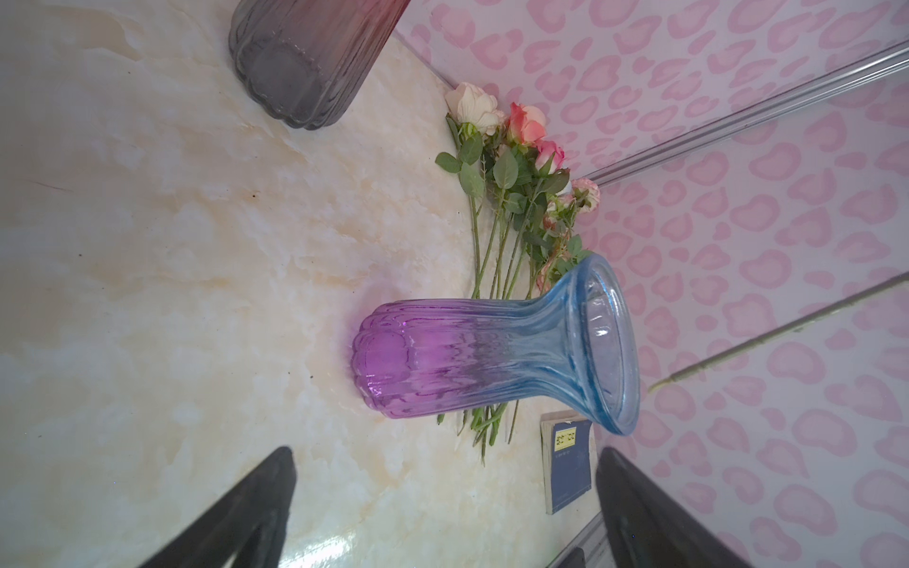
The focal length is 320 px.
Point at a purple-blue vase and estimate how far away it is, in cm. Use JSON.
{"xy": [443, 356], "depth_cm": 23.7}
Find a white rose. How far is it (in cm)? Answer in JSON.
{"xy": [471, 103], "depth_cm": 48.2}
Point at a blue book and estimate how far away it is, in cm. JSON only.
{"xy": [563, 427], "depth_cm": 56.7}
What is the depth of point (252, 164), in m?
0.270
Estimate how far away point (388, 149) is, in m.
0.396
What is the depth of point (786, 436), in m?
0.578
